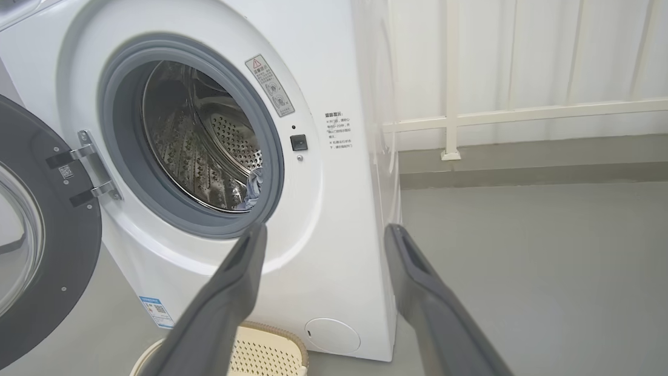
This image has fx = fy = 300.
From the viewpoint of this photo, the point at [230, 6] is 31.4 cm away.
In camera coordinates, the point at [613, 373] has a depth of 47.0 cm.
In this image, the depth of the point at [298, 41] is roughly 31.7 cm.
The nearer to the camera, of the point at [374, 350] and the point at [343, 268], is the point at [343, 268].
The distance separating the point at [230, 6] and the point at [298, 41] is roughly 8.6 cm.
Of the point at [177, 4] and the point at [17, 207], nearest the camera position is the point at [177, 4].
